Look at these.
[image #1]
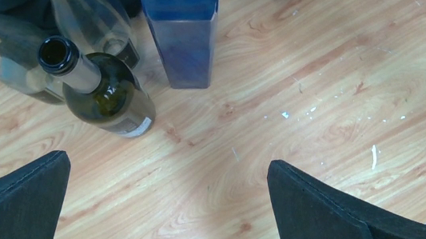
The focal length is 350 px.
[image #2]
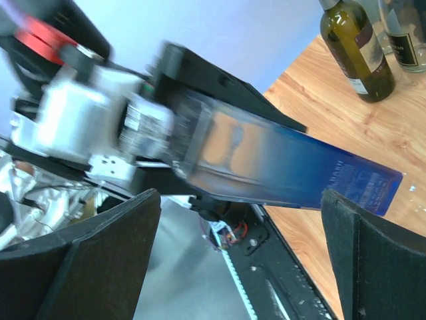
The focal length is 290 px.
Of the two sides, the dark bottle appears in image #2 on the right.
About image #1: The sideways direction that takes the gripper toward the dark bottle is left.
